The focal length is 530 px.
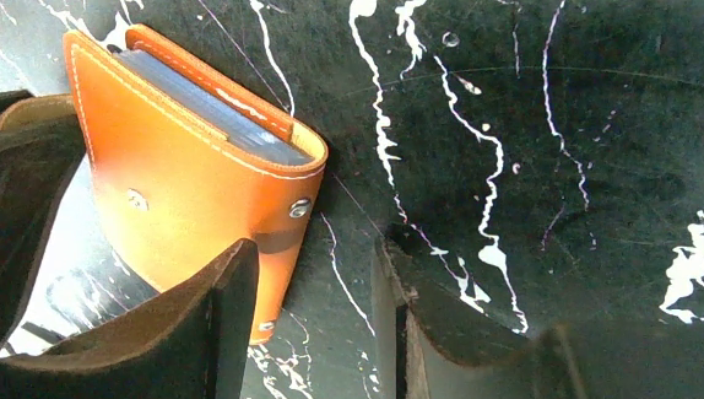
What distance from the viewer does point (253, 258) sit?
144 mm

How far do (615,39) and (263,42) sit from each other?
0.077 metres

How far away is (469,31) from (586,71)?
0.022m

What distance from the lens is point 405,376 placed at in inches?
3.44

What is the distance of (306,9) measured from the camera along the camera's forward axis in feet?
0.378

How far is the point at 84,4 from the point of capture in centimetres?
15.6

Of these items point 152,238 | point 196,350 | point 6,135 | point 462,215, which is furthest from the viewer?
point 152,238

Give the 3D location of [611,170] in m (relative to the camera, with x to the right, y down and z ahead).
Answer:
(0.049, -0.006, 0.101)

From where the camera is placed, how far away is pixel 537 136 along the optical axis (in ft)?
0.345

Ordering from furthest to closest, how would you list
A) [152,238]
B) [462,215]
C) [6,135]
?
[152,238]
[6,135]
[462,215]

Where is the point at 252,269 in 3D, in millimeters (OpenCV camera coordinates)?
(-27, 19, 141)

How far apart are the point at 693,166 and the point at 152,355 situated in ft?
0.302

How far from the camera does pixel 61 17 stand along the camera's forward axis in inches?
6.58

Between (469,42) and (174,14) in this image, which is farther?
(174,14)

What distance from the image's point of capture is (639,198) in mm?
102

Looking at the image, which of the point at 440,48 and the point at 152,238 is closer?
the point at 440,48

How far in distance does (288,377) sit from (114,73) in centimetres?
16.4

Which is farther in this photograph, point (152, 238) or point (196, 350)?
point (152, 238)

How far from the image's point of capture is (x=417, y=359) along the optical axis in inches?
2.99

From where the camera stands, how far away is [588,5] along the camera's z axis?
0.086 metres

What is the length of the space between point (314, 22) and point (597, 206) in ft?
0.233

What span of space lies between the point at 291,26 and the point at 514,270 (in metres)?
0.079

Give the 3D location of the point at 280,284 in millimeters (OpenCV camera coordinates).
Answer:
(-23, 27, 169)
